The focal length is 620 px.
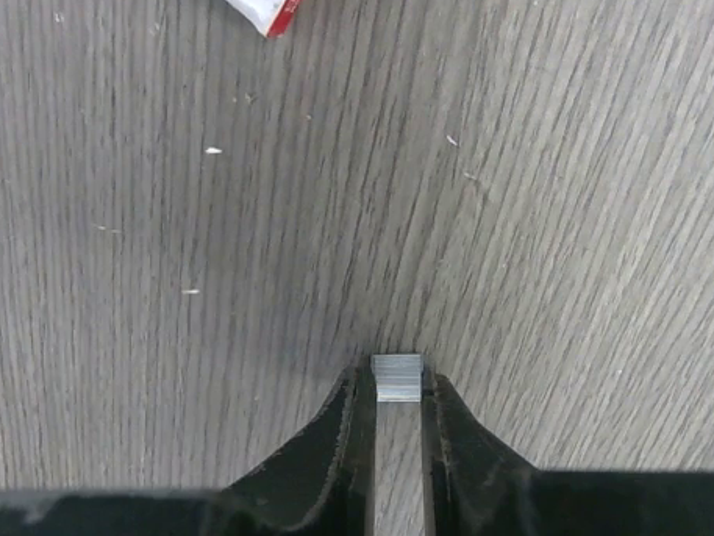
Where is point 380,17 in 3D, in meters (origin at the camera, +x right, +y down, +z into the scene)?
(0.005, -0.047, 0.119)

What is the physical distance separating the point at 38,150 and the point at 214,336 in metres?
0.06

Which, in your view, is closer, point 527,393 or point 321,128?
point 321,128

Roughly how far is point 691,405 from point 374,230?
93mm

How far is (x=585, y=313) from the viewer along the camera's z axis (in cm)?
14.0

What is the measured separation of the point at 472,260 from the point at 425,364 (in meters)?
0.03

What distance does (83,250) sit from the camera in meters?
0.15

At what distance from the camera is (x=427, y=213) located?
0.13m

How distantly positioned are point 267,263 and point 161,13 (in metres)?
0.05

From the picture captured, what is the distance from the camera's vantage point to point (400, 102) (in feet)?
0.41

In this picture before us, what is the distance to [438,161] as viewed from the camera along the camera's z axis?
129mm

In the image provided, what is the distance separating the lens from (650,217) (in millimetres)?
129

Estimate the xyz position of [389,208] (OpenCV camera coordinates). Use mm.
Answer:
(7, -13, 134)

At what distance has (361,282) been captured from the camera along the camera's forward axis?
142 mm

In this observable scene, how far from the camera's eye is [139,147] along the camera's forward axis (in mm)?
134

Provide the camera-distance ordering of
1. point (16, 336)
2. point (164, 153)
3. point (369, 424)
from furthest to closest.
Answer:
point (16, 336), point (164, 153), point (369, 424)

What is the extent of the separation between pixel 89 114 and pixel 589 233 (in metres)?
0.11

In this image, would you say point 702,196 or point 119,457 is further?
point 119,457

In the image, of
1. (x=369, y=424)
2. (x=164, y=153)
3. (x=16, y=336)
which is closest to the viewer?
(x=369, y=424)

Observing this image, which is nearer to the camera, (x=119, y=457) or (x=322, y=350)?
(x=322, y=350)

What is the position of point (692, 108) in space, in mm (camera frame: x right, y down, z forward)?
(67, -32, 119)

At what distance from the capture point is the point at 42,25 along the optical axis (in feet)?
0.41

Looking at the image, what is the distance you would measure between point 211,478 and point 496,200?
4.35 inches
